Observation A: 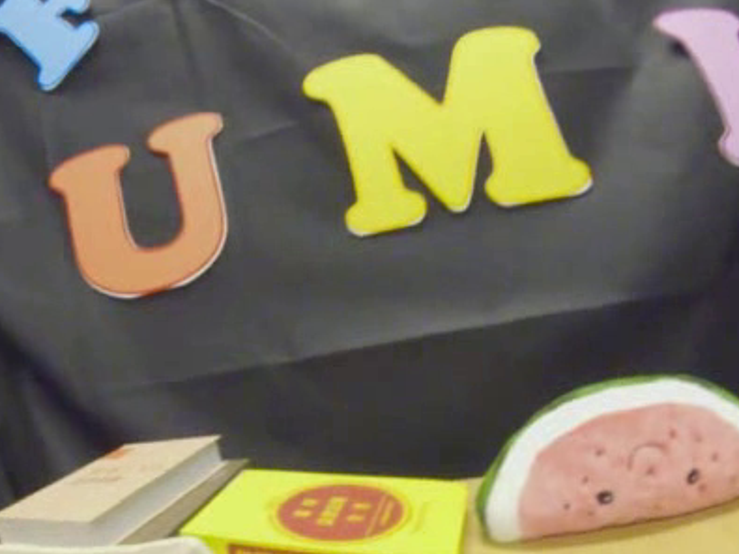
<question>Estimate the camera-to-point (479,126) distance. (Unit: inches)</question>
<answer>About 33.4 in.</answer>
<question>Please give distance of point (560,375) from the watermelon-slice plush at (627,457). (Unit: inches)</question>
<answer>approx 12.4 in</answer>
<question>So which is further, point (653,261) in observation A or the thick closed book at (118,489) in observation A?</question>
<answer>Point (653,261) in observation A, by depth.</answer>
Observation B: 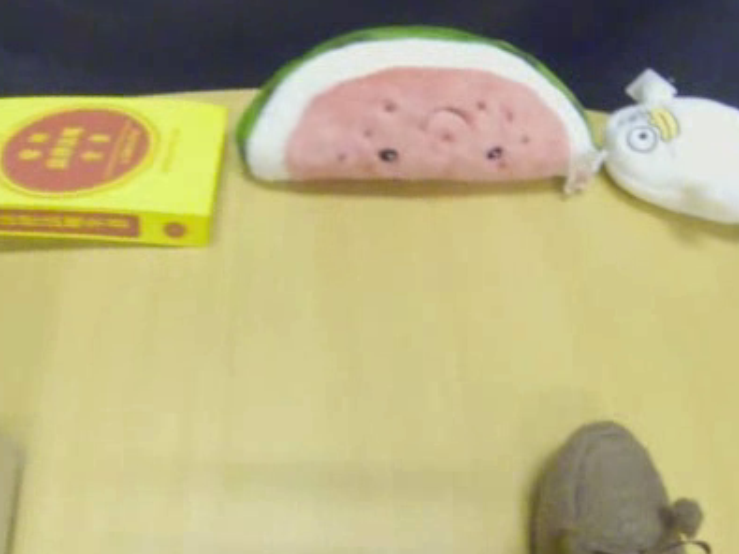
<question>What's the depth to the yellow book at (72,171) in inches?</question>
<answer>It's about 17.2 in away.</answer>
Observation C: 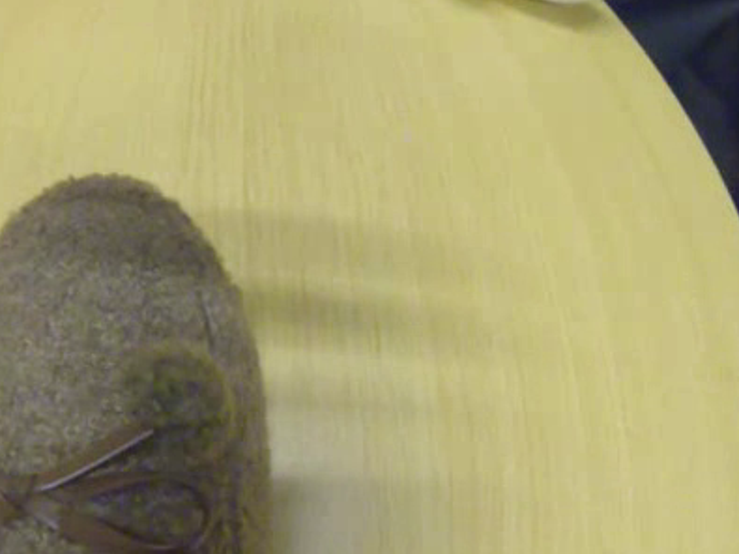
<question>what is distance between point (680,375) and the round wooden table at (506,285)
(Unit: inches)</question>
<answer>About 4.4 in apart.</answer>
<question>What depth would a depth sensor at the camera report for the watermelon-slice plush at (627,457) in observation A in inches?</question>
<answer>Around 19.7 in.</answer>
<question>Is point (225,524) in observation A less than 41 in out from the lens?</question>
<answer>yes</answer>
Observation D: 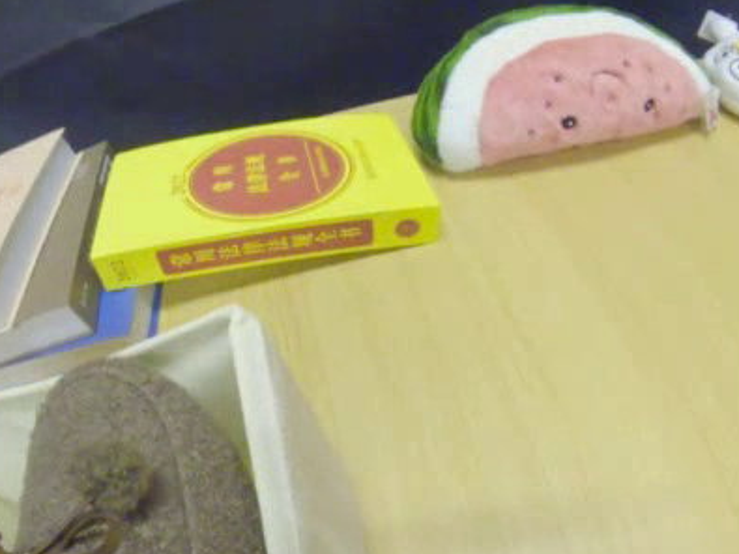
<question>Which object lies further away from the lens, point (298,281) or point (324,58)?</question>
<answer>Point (324,58), by depth.</answer>
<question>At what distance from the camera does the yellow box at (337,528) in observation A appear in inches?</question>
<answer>The yellow box at (337,528) in observation A sits about 19.7 in away.</answer>
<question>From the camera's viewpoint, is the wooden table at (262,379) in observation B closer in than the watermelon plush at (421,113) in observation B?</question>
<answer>yes</answer>
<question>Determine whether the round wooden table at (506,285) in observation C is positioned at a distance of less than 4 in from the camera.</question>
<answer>no</answer>
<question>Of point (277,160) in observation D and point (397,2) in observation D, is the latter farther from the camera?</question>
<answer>yes</answer>
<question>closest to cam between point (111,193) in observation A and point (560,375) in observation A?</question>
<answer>Point (560,375) in observation A, by the look of it.</answer>
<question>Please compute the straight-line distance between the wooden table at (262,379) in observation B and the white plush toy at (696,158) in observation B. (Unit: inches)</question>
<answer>I get 18.1 in.</answer>
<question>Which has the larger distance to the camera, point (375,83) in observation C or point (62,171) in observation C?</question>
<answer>It's point (375,83) in observation C.</answer>
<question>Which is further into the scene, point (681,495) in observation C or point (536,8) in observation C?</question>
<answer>Point (536,8) in observation C sits farther back.</answer>
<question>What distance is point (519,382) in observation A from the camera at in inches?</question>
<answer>Depth: 32.4 in.</answer>
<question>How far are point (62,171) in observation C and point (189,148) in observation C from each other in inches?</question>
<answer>~2.1 in</answer>
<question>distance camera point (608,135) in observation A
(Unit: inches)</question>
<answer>Roughly 31.9 in.</answer>
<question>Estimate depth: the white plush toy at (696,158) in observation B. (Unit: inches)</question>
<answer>About 19.9 in.</answer>
